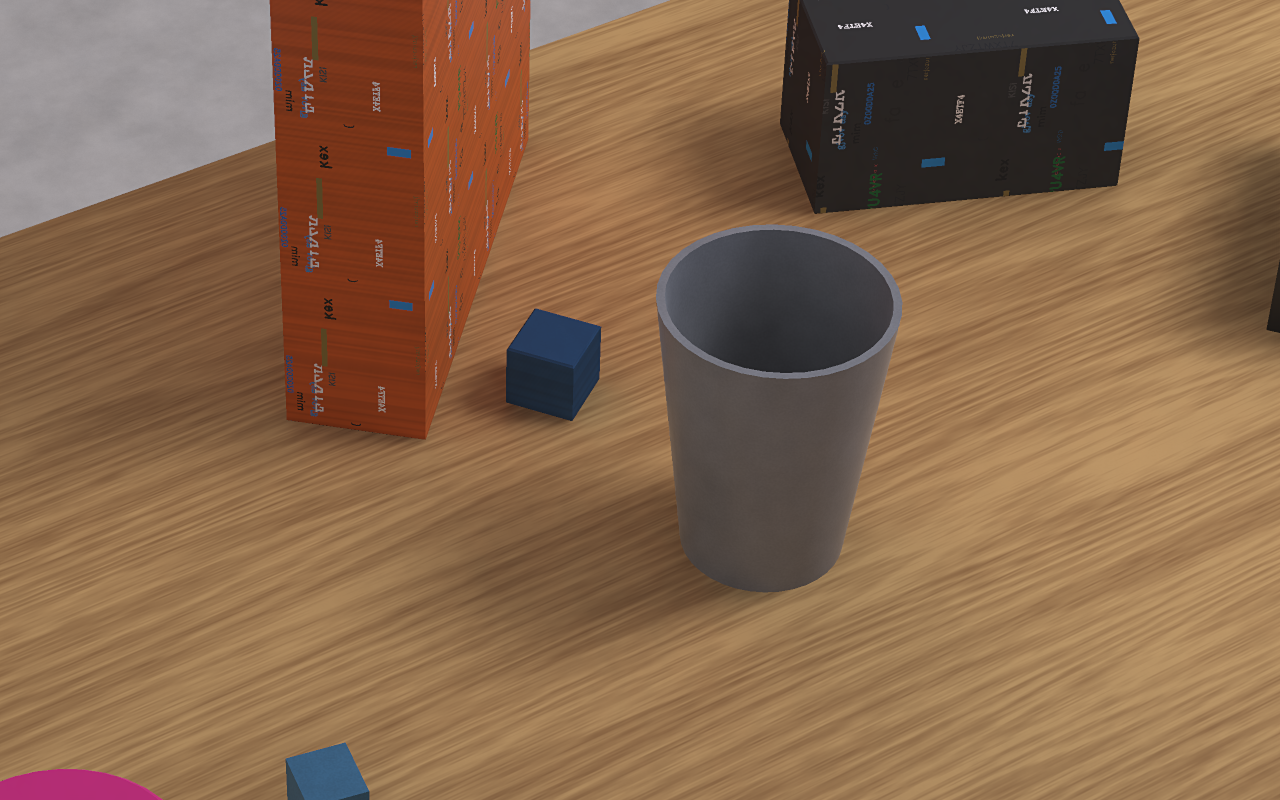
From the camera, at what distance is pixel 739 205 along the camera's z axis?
141.4cm

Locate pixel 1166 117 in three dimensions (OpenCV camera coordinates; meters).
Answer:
(0.220, -0.118, 1.471)

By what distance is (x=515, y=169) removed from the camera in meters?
1.420

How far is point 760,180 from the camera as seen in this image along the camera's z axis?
4.684ft

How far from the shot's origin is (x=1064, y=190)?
142.9 cm

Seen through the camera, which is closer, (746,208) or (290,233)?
(290,233)

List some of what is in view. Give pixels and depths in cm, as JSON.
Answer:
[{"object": "box", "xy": [954, 98], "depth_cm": 138.7}, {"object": "cup", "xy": [772, 429], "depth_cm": 118.1}]

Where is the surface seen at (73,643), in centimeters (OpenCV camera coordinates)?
(-19.5, 8.4, 121.1)

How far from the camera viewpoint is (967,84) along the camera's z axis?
4.539 feet

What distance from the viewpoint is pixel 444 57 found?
4.027 ft

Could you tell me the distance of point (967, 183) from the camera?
1.416 metres

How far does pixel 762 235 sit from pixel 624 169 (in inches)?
8.44

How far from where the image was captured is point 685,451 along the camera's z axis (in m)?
1.212

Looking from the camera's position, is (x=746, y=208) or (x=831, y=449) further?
(x=746, y=208)

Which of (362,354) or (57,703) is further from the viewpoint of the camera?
(362,354)

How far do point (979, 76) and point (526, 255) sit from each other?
0.627 ft

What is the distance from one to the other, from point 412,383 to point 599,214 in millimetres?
158

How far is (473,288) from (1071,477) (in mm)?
242
